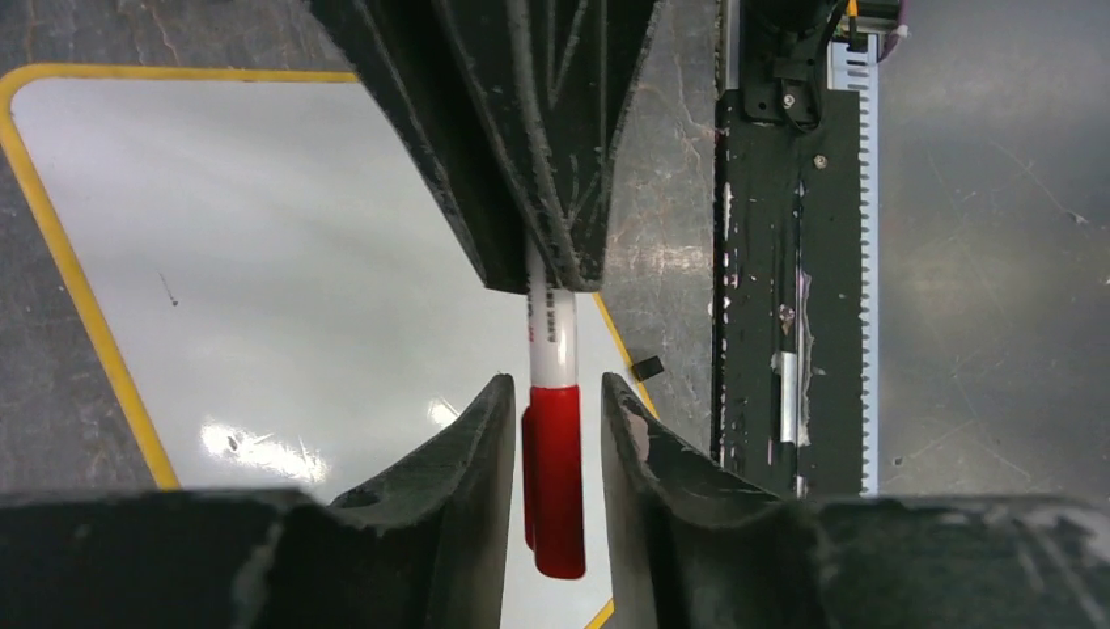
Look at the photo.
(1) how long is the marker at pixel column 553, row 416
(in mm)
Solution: 66
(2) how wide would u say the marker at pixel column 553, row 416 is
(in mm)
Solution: 11
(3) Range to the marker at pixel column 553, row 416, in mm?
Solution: 115
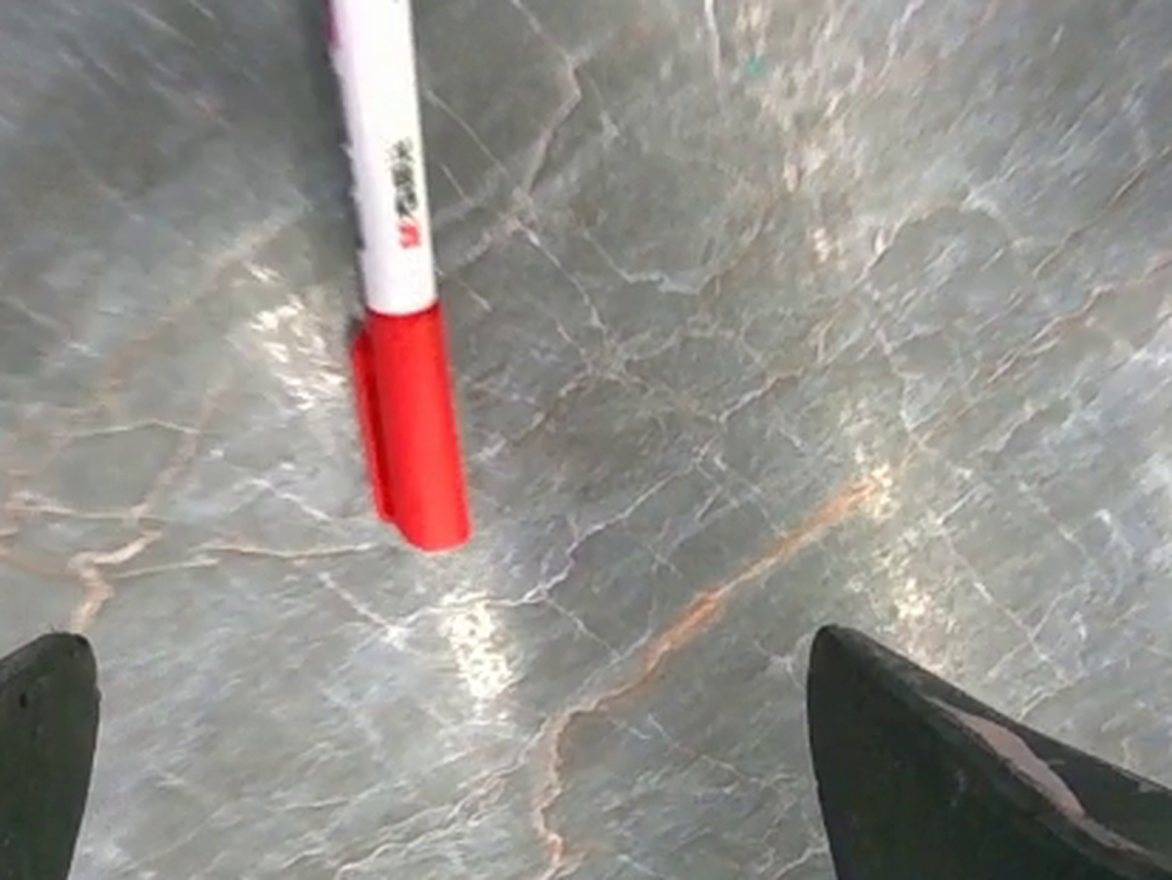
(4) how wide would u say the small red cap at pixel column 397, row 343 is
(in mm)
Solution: 15
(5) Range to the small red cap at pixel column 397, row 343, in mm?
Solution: 176
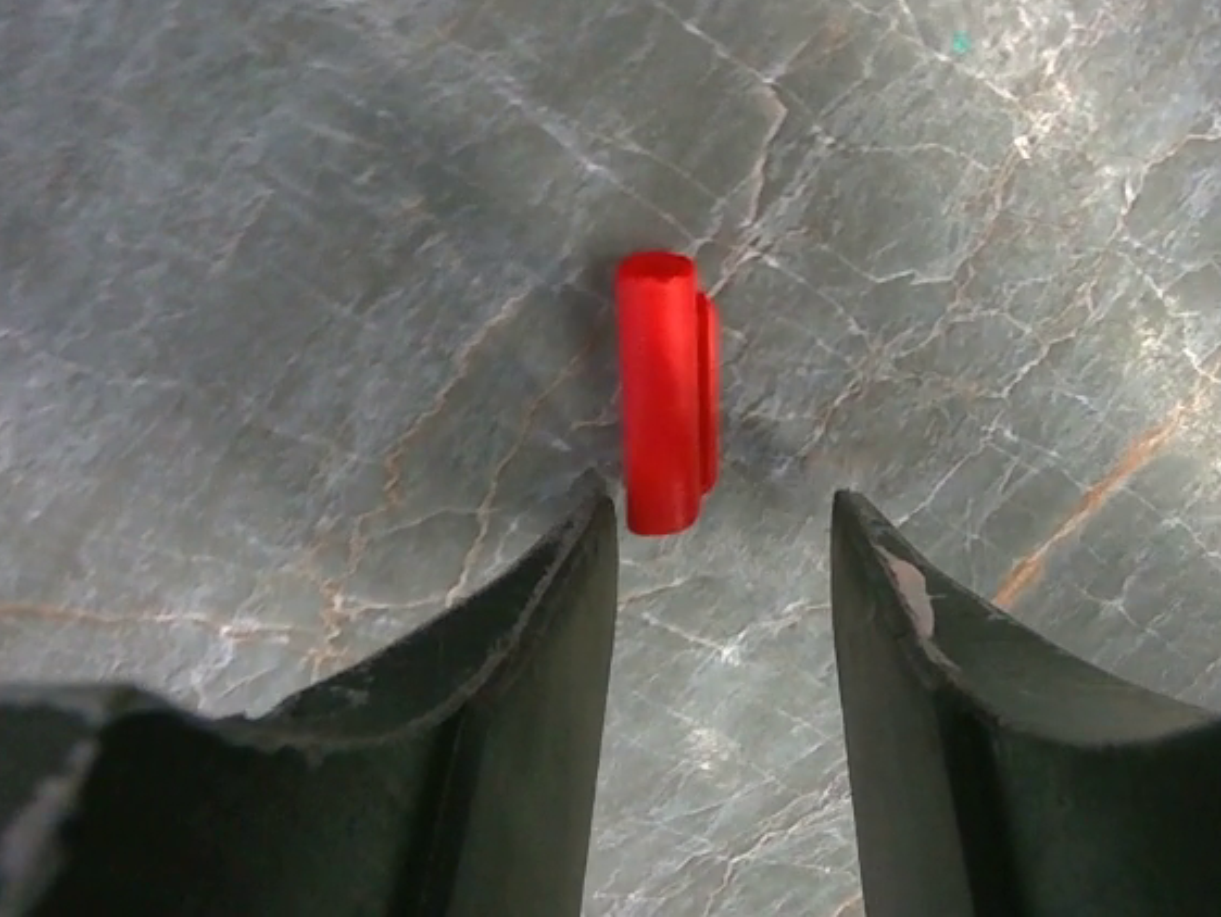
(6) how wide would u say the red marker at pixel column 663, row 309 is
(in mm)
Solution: 15
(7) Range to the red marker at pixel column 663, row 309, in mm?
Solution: 126
